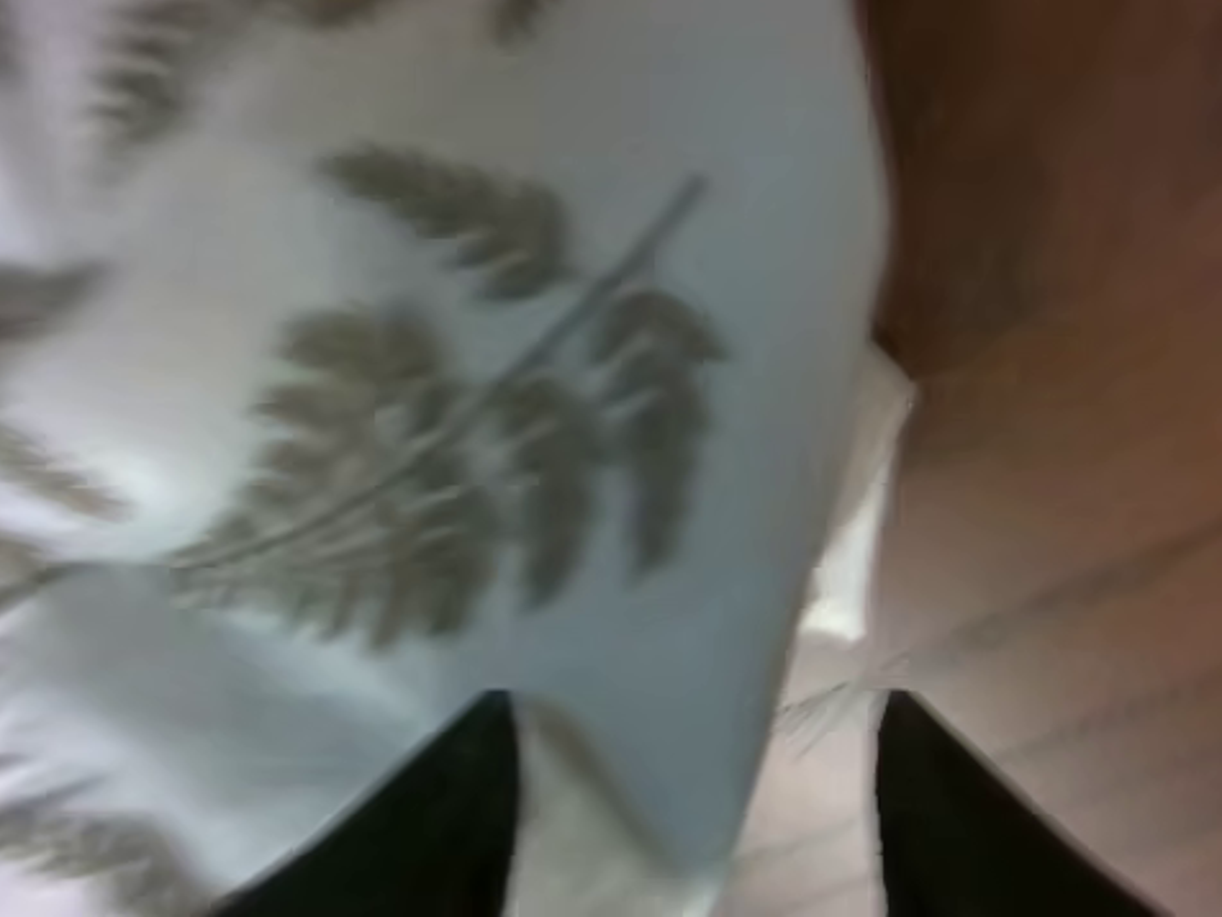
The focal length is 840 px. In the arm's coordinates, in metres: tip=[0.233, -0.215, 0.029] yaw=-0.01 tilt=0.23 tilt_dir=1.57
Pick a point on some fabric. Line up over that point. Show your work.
Fabric: pixel (381, 273)
Spot straight below the gripper: (697, 606)
Error right in the picture ~ -0.050 m
Error up in the picture ~ 0.055 m
Picture right, in the arm's axes = (cos(yaw), sin(yaw)) = (cos(-0.01), sin(-0.01)) = (1.000, -0.010)
Picture up, in the arm's axes = (-sin(yaw), cos(yaw)) = (0.010, 1.000)
Move = error right * picture right + error up * picture up = -0.050 * (1.000, -0.010) + 0.055 * (0.010, 1.000) = (-0.049, 0.056) m
New position = tip + move = (0.233, -0.215) + (-0.049, 0.056) = (0.184, -0.159) m
Distance to move = sqrt((-0.049)**2 + 0.056**2) = 0.074 m
Lined up before the move (within 0.02 m)? 0.074 >= 0.02, so no
